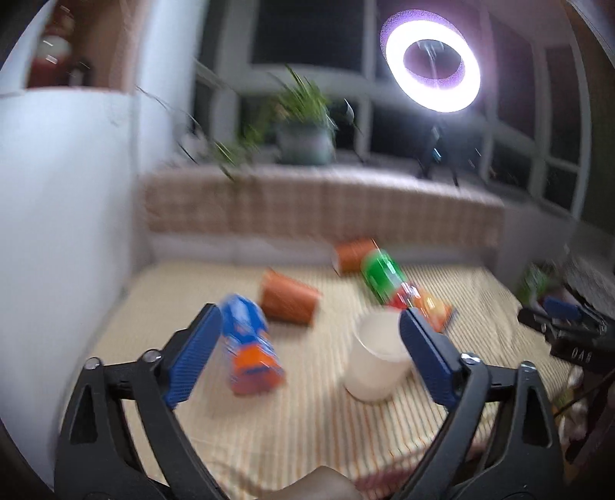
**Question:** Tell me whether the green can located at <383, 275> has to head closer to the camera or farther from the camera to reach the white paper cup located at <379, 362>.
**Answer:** closer

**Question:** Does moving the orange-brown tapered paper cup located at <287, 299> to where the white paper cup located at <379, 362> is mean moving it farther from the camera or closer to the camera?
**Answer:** closer

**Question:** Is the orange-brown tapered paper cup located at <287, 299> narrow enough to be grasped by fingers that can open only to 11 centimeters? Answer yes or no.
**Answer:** Yes

